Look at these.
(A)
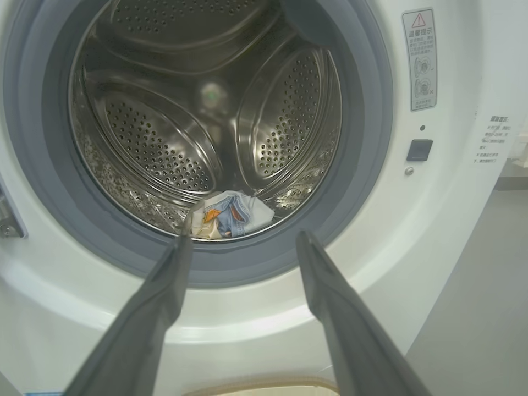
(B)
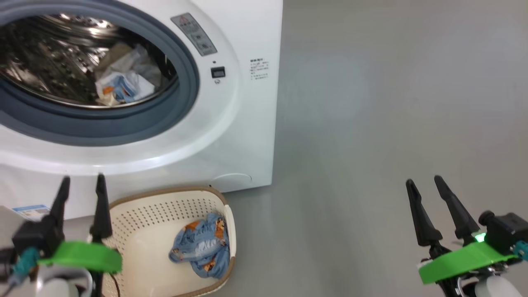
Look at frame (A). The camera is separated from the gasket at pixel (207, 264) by 12.7 inches.
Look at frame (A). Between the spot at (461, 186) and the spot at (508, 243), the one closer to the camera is the spot at (461, 186).
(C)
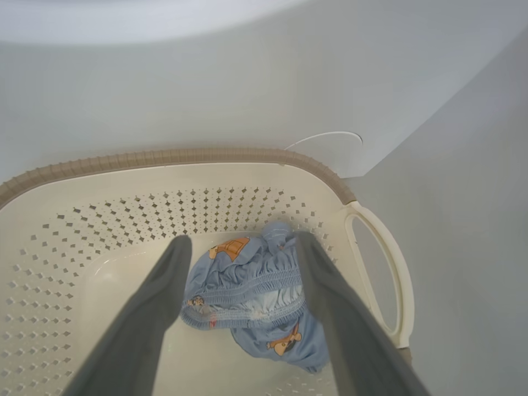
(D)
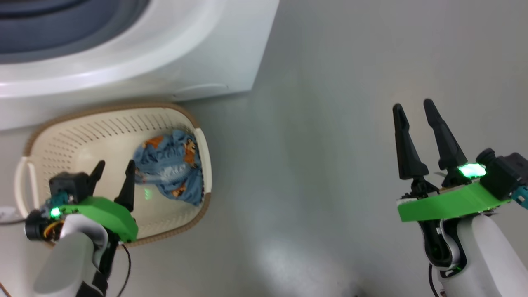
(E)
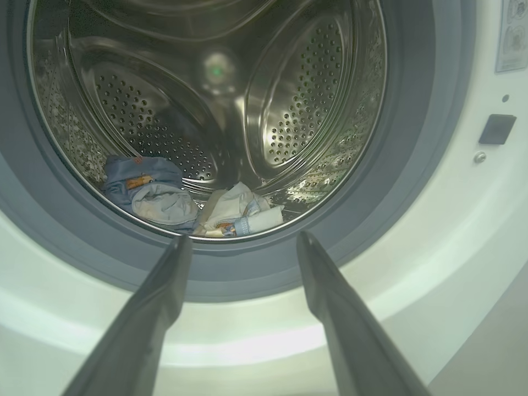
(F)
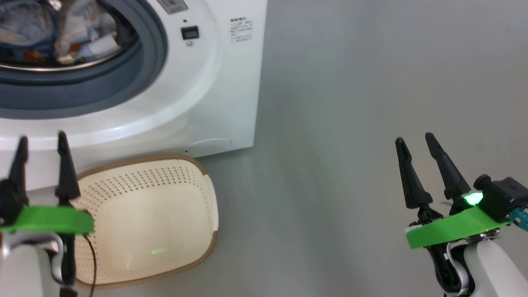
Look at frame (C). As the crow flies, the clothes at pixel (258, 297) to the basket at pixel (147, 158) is 6.7 inches.
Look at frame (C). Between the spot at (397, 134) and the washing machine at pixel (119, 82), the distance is 11.1 inches.
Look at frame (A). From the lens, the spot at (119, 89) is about 20.3 inches away.
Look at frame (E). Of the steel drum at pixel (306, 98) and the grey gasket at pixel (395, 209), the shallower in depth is the grey gasket.
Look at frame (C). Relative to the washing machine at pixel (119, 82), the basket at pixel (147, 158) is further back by 2.4 inches.
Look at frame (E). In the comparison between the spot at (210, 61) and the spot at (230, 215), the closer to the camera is the spot at (230, 215).
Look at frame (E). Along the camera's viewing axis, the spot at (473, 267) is 9.7 inches out.
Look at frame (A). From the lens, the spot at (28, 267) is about 10.3 inches away.
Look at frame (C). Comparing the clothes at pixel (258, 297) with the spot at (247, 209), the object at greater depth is the spot at (247, 209).
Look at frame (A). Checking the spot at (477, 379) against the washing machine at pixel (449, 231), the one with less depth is the washing machine at pixel (449, 231).
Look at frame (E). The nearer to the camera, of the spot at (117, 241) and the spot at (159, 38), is the spot at (117, 241).
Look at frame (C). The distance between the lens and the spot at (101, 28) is 5.5 inches.
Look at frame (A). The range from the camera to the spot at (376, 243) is 12.7 inches.
